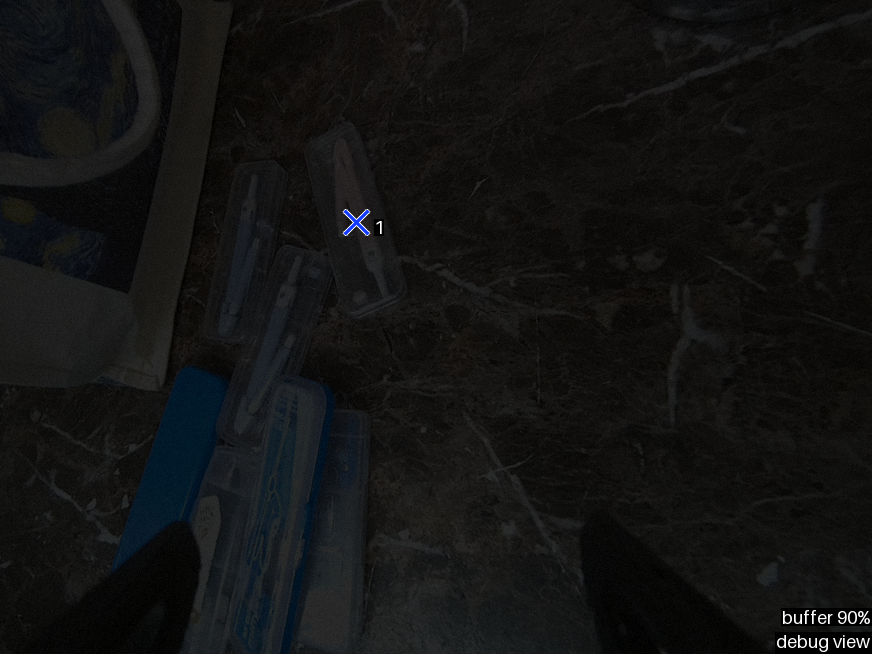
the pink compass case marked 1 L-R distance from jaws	0.9 inches to the left.
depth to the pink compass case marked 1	11.0 inches.
